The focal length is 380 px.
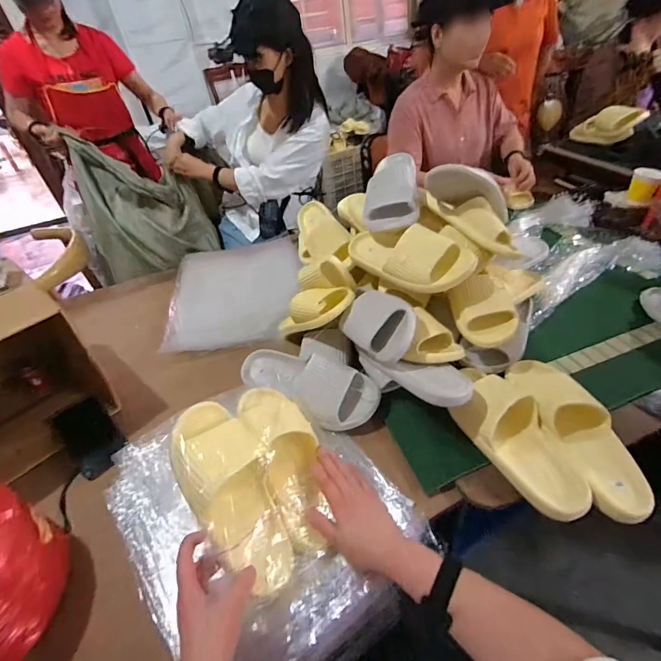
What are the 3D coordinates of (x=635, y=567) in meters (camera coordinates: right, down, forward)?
(0.776, 0.599, 0.957)

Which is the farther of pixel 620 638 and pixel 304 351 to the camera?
pixel 620 638

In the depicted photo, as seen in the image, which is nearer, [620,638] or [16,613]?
[16,613]

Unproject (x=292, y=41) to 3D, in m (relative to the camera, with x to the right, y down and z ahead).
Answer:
(-0.114, -0.891, 1.120)

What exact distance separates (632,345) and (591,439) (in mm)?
309

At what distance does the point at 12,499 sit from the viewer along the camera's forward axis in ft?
1.71

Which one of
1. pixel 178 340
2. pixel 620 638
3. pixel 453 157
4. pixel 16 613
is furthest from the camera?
pixel 453 157

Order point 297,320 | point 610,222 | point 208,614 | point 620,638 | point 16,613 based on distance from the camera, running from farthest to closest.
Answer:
point 610,222 > point 620,638 > point 297,320 > point 16,613 > point 208,614

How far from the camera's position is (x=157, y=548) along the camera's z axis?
1.809ft

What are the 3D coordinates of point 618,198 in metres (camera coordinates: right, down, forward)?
(0.911, -0.418, 1.132)

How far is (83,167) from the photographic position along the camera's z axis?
140.8 centimetres

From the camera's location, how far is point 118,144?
1.58 metres

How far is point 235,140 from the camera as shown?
134.9 centimetres

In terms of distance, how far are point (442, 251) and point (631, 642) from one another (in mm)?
1125

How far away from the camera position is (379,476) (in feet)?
1.93

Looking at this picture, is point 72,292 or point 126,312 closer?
point 126,312

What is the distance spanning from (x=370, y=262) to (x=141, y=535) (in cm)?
60.0

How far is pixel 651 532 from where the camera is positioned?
3.040 ft

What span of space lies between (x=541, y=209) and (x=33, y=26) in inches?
74.79

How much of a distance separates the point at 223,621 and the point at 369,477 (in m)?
0.26

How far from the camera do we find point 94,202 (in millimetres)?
1385

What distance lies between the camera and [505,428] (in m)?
0.56

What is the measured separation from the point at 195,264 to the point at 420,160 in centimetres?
92.6
